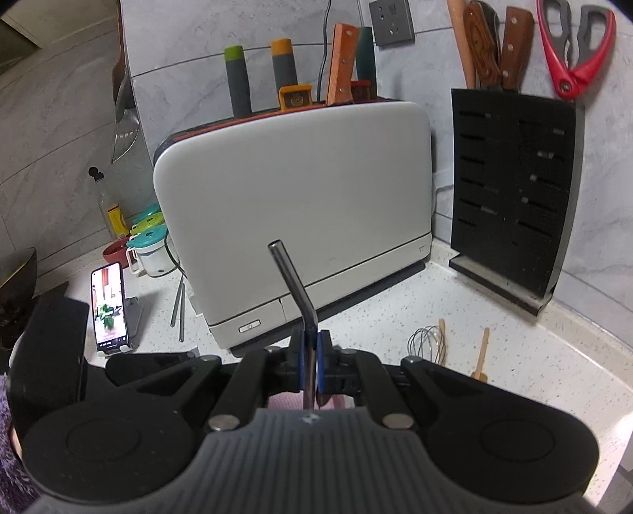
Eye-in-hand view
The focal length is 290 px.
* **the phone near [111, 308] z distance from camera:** 41.5 centimeters
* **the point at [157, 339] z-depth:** 42.6 centimeters
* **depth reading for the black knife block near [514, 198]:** 26.8 centimeters
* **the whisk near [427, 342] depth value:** 34.5 centimeters
